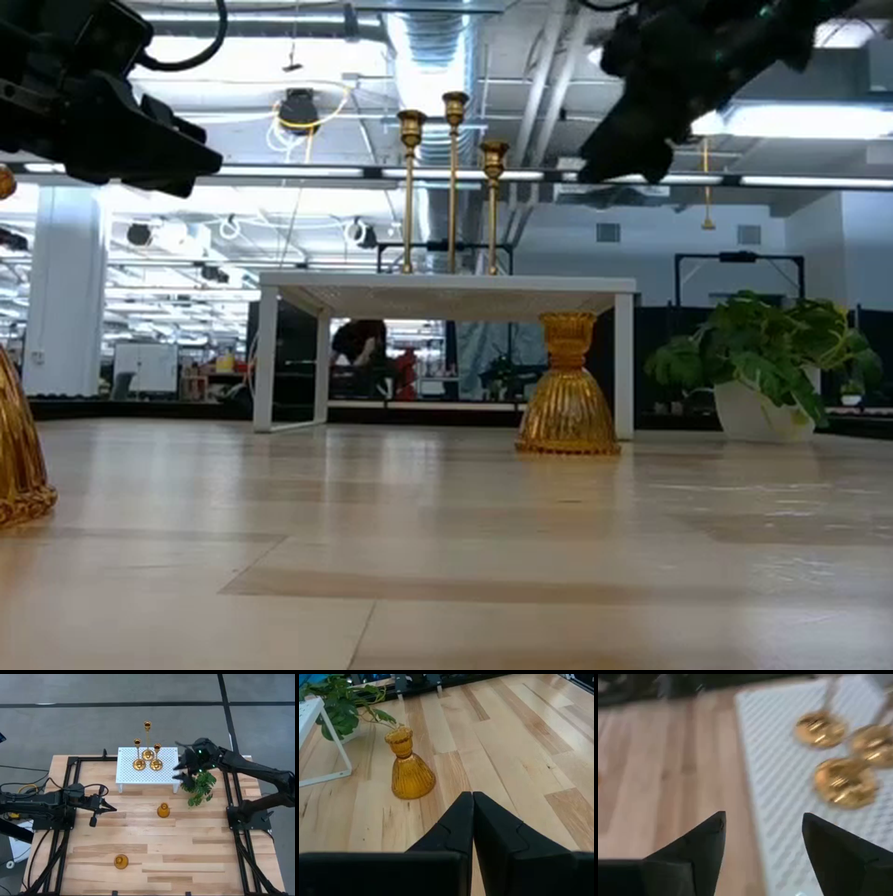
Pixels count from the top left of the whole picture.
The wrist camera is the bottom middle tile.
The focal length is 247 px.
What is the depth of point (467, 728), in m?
0.507
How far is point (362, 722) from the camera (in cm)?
60.6
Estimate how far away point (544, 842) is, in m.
0.063
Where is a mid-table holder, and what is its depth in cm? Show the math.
Pixel: (408, 766)
Endpoints: (388, 733), (420, 797)
Span in the image = √((420 − 388)² + (797 − 733)²) = 72 px
Real span ≈ 10.5 cm
Depth = focal length × real span / span in the image = 247 × 10.5 / 72 = 36.0 cm
